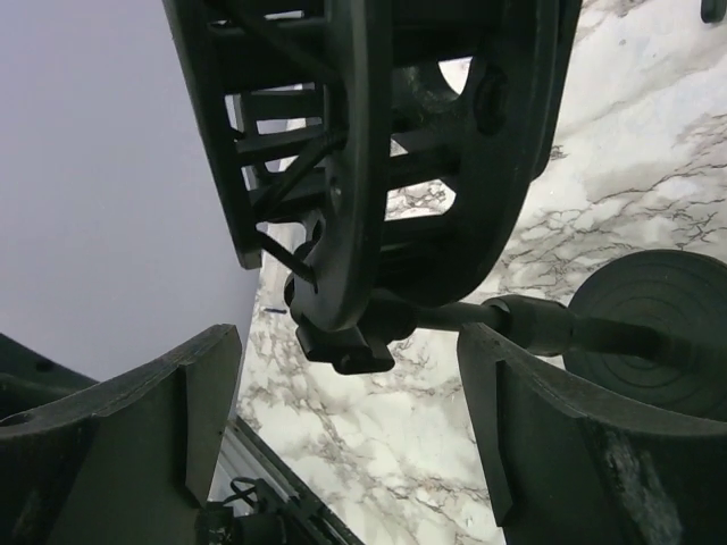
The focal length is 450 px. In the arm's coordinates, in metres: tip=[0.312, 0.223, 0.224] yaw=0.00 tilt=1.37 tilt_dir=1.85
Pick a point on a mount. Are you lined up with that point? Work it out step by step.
Mount: pixel (375, 136)
Spot straight below the gripper: (356, 335)
Gap right in the picture ≈ 0.076 m
Gap up in the picture ≈ 0.011 m
Picture right, in the arm's axes = (cos(yaw), sin(yaw)) = (cos(0.00), sin(0.00)) = (1.000, 0.000)
Picture up, in the arm's axes = (-sin(yaw), cos(yaw)) = (0.000, 1.000)
Move = gap right × picture right + gap up × picture up = 0.076 × (1.000, 0.000) + 0.011 × (0.000, 1.000) = (0.076, 0.011) m
Target = tip + move = (0.312, 0.223) + (0.076, 0.011) = (0.388, 0.234) m
Distance to move = √(0.076² + 0.011²) = 0.077 m
Lined up (within 0.02 m)? 0.077 ≥ 0.02, so no
